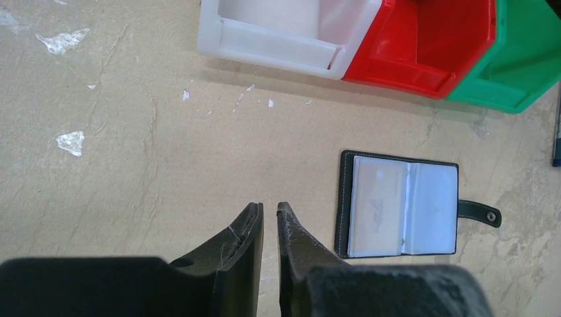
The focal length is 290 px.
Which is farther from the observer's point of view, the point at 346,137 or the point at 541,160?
the point at 541,160

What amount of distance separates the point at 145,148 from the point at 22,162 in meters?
0.074

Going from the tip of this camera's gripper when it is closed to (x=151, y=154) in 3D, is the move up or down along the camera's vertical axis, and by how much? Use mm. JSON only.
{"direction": "up", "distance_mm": 30}

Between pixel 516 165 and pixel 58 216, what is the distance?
19.52 inches

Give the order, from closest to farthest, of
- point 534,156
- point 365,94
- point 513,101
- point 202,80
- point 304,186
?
point 202,80 < point 304,186 < point 365,94 < point 513,101 < point 534,156

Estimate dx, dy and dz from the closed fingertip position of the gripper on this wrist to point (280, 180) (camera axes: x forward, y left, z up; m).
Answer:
(0.103, -0.004, 0.008)

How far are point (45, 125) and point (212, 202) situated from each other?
0.125 m

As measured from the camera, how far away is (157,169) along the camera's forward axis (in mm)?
215

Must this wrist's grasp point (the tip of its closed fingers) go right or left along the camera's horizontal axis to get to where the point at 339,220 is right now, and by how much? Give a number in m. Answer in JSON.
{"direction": "right", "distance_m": 0.059}

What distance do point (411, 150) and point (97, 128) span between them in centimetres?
29.1

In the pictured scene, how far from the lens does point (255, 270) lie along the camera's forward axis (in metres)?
0.109

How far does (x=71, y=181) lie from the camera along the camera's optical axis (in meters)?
0.195

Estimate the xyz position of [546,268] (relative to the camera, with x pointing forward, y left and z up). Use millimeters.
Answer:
(390, -362, -148)

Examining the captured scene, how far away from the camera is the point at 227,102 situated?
23.6 centimetres

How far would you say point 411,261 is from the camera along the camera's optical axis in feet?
0.983

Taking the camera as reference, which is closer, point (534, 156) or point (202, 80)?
point (202, 80)

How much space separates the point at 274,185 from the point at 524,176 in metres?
0.355

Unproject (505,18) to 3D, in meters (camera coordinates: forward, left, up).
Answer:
(0.245, -0.192, 0.125)

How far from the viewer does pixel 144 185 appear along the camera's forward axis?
0.212m

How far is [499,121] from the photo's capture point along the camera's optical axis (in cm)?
36.2

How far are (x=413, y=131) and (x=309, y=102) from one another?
0.128m

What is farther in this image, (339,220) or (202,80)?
(339,220)

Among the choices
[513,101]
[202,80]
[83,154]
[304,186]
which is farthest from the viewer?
[513,101]

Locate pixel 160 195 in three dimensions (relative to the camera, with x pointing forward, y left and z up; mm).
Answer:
(216, 95, -26)

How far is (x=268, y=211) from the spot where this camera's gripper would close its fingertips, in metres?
0.100

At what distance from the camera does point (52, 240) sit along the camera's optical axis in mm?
190

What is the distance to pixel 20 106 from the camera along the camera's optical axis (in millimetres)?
186
